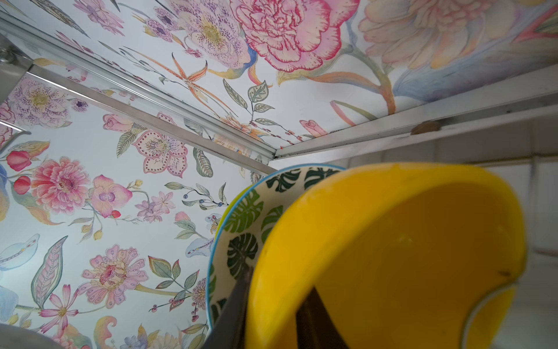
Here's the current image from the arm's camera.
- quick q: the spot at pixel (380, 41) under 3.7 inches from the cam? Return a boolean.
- False
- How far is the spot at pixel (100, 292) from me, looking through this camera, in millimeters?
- About 519 millimeters
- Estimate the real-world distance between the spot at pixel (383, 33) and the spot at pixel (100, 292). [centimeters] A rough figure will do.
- About 78 centimeters
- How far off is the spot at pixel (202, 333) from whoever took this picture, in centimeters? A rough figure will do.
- About 60 centimeters
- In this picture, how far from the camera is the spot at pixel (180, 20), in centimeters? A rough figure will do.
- About 26 centimeters
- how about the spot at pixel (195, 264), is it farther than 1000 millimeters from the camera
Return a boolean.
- False
